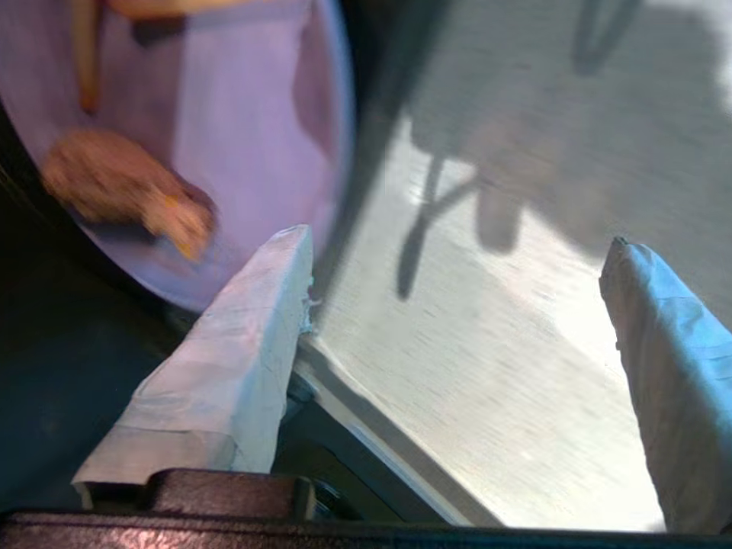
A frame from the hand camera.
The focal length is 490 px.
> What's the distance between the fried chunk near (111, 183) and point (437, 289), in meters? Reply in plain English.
Best guess: 0.166 m.
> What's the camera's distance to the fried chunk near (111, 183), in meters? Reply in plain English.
Maybe 0.232 m.
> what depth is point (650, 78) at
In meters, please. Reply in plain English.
Its depth is about 0.179 m.
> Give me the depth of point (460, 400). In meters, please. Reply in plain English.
The camera is 0.289 m from point (460, 400).
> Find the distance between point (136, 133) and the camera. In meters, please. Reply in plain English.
The depth is 0.239 m.
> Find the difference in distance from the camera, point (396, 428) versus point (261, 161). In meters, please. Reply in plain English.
0.114 m more distance.
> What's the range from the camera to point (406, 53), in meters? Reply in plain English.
I'd say 0.225 m.
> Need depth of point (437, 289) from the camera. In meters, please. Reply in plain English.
0.268 m, roughly.
